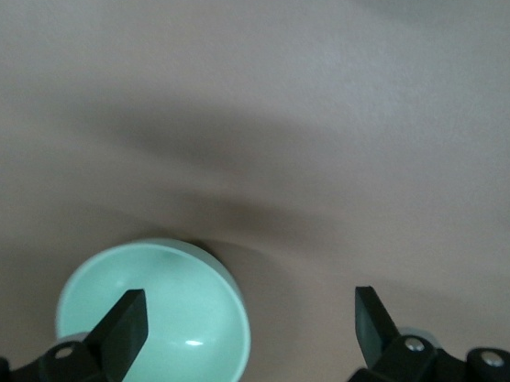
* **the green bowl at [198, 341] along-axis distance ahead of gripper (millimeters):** 116
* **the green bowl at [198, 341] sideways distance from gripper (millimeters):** left 51
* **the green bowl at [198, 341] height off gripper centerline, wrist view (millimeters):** down 101
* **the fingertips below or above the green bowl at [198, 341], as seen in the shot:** above
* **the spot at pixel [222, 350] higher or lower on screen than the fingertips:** lower
